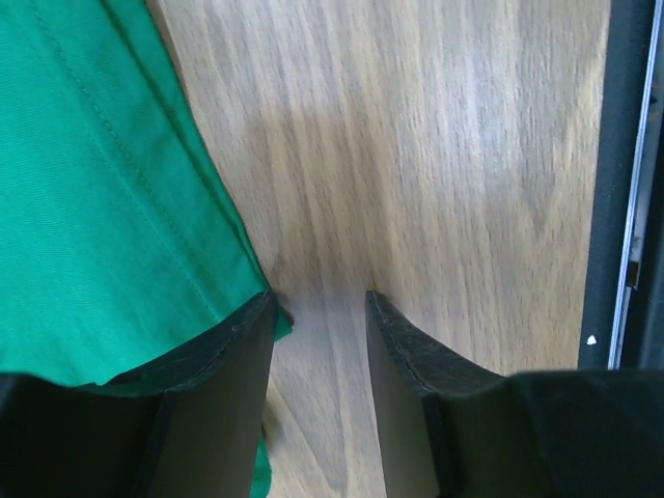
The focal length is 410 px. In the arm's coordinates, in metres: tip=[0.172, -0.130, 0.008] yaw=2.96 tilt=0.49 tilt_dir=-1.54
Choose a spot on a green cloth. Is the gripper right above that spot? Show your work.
Green cloth: pixel (128, 256)
Where the gripper would land: (319, 297)
Gap right in the picture ≈ -0.062 m
Gap up in the picture ≈ 0.020 m
Picture right, in the arm's axes = (cos(yaw), sin(yaw)) = (cos(2.96), sin(2.96)) = (-0.984, 0.181)
Picture up, in the arm's axes = (-sin(yaw), cos(yaw)) = (-0.181, -0.984)
Move = gap right × picture right + gap up × picture up = -0.062 × (-0.984, 0.181) + 0.020 × (-0.181, -0.984) = (0.057, -0.031) m
Goal = tip + move = (0.172, -0.130) + (0.057, -0.031) = (0.229, -0.161) m
Distance to move = √(0.057² + (-0.031)²) = 0.065 m
Lined up (within 0.02 m)? 0.065 ≥ 0.02, so no
